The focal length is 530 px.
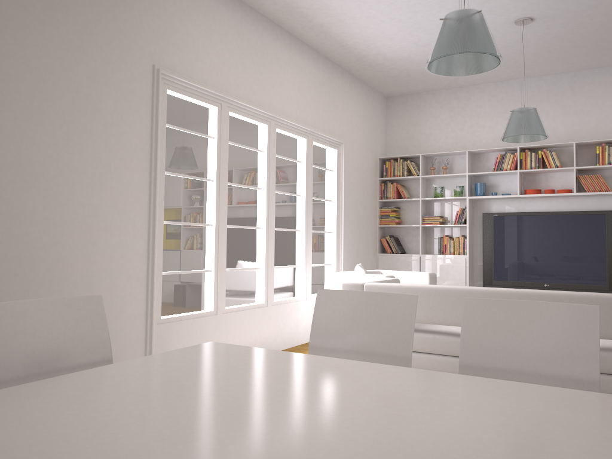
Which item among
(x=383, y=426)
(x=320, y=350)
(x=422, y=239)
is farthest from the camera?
(x=422, y=239)

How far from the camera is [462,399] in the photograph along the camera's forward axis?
4.62ft

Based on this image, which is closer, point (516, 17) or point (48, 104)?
point (48, 104)

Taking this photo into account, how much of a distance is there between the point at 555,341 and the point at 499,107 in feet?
20.7

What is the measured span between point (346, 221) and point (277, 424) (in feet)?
19.6

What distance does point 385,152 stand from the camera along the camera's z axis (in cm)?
833

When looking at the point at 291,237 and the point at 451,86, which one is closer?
the point at 291,237

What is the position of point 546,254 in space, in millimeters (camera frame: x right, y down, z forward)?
(3180, 482, 7004)

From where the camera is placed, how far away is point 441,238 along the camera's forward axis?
7.57m

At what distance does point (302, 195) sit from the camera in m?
6.19

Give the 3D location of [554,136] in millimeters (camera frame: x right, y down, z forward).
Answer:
(3372, -1109, 7178)

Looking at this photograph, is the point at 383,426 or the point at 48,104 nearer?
the point at 383,426

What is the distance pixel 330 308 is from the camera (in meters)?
2.38

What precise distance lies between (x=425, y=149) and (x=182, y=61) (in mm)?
4641

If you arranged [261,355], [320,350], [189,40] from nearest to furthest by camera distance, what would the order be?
[261,355], [320,350], [189,40]

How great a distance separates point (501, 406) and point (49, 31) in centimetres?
339

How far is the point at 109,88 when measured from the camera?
3783 millimetres

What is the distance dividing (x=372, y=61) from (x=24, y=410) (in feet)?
20.5

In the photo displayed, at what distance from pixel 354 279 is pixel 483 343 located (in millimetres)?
3481

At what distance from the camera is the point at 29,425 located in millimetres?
1164

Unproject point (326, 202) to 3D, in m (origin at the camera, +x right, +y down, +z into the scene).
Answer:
(0.25, -0.20, 6.70)

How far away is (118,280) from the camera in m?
3.83

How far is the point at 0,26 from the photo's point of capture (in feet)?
10.2
